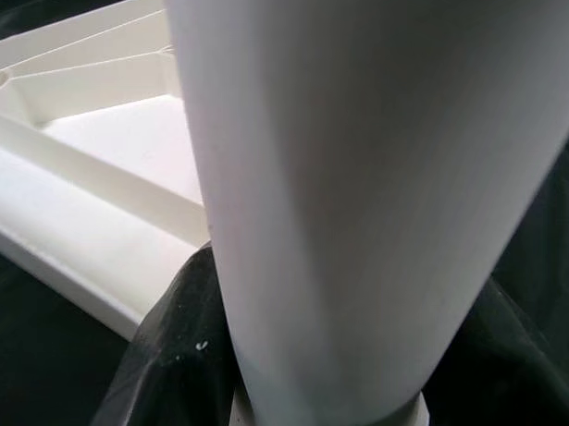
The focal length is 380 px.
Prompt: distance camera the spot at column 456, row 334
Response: About 58 millimeters.

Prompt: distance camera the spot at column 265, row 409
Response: About 64 millimeters.

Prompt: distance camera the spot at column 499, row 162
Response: About 46 millimeters.

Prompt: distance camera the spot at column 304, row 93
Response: About 44 millimeters.

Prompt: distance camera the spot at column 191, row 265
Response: About 69 millimeters.

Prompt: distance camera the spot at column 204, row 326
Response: About 59 millimeters.

